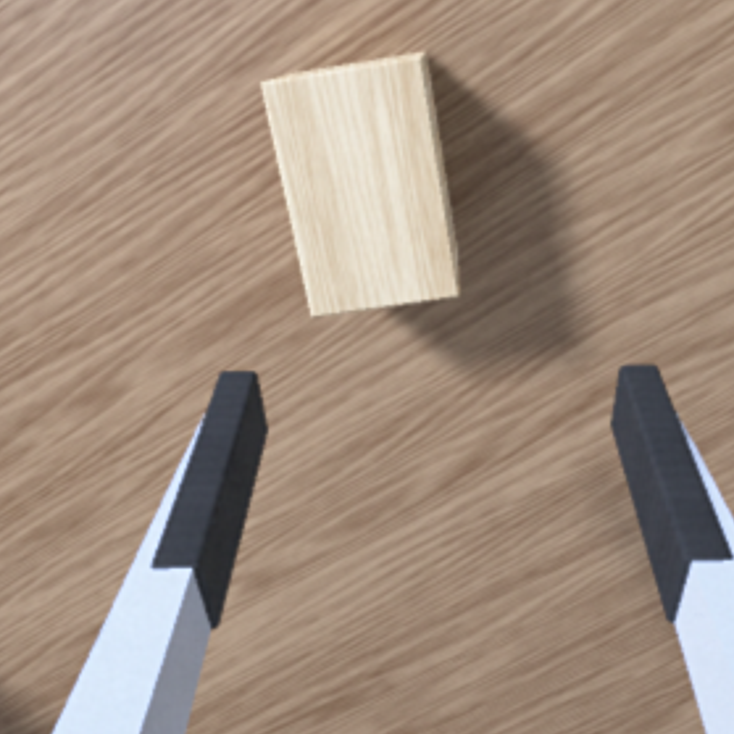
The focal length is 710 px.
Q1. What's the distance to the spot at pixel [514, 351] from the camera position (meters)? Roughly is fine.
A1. Looks like 0.25 m.

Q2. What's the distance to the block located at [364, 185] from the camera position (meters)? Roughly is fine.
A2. Looks like 0.18 m.

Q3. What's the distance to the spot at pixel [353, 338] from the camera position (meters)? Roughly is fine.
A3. Looks like 0.25 m.

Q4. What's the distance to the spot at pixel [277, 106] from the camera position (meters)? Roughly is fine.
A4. Looks like 0.18 m.

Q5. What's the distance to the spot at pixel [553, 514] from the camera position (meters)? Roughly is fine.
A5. Looks like 0.28 m.

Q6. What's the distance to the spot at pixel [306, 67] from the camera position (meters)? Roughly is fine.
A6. Looks like 0.21 m.

